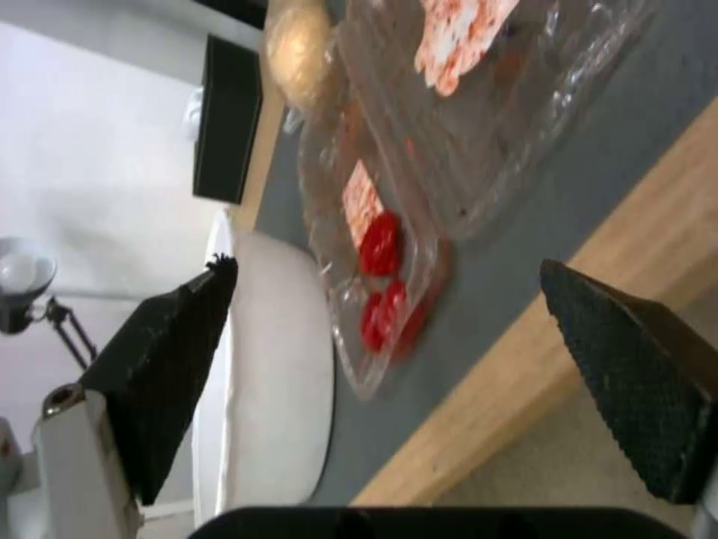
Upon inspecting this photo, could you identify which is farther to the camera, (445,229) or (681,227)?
(445,229)

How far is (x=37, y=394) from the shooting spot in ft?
3.536

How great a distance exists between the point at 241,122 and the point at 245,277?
1.479 feet

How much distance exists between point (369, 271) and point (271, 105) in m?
0.431

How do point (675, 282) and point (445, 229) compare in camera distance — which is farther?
point (445, 229)

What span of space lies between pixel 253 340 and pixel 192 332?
0.177 meters

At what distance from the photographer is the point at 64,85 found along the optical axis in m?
0.672

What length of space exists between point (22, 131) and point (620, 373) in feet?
3.145

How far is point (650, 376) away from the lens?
0.078 metres

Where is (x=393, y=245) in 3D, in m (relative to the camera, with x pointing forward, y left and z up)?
(0.232, -0.021, 0.010)

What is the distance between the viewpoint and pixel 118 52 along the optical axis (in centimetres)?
69.3

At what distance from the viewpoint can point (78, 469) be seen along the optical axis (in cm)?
6.0

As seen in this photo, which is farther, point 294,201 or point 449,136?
point 294,201

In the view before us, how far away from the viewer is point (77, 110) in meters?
0.701

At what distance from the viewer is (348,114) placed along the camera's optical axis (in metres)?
0.320

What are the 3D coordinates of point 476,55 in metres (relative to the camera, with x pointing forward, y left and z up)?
(0.185, -0.060, 0.081)

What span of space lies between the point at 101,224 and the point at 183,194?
0.656ft

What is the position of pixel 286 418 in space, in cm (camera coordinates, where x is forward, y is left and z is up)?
(28.1, 5.6, -8.8)

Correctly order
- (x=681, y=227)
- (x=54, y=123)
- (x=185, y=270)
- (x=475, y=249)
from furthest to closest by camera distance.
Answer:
(x=185, y=270) > (x=54, y=123) > (x=475, y=249) > (x=681, y=227)

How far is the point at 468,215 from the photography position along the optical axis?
193 mm

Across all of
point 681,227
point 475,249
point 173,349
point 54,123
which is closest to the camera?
point 173,349

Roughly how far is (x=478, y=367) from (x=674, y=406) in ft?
0.368

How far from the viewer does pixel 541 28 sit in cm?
16.3
